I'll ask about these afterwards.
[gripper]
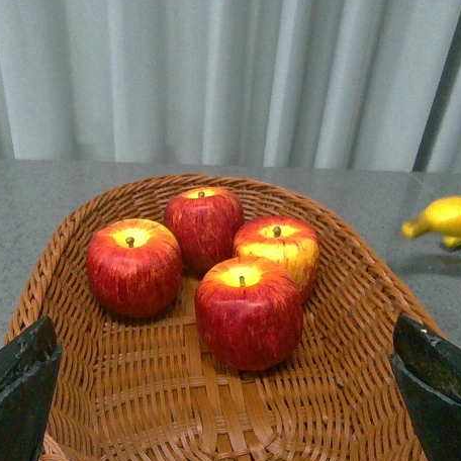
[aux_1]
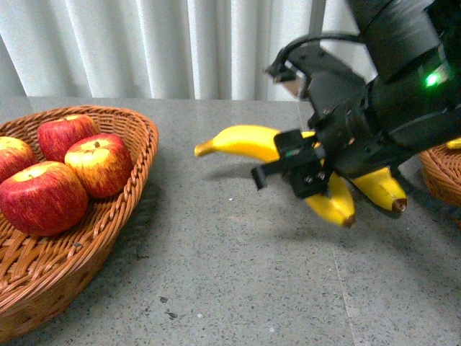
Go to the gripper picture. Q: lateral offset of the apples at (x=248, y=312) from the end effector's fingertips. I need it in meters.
0.030 m right
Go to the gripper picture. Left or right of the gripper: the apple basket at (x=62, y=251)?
Left
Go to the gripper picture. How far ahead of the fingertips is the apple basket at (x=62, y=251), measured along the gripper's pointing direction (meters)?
0.174 m
